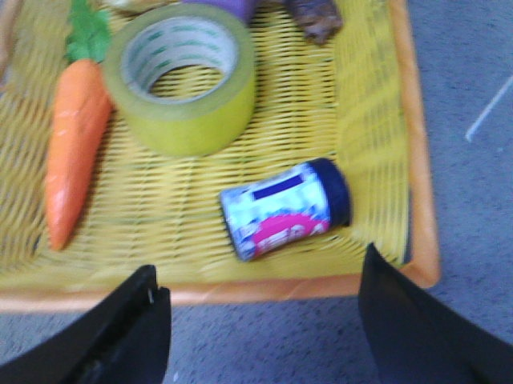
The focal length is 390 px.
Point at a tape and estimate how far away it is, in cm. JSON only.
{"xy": [179, 35], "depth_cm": 31.9}
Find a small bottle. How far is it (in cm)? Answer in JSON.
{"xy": [271, 212], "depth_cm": 23.7}
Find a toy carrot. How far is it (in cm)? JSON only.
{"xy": [82, 107], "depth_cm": 29.2}
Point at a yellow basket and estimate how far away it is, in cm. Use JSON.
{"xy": [341, 102], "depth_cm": 32.4}
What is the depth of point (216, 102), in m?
0.27
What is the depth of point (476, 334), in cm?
7.4
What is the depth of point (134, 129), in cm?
29.2
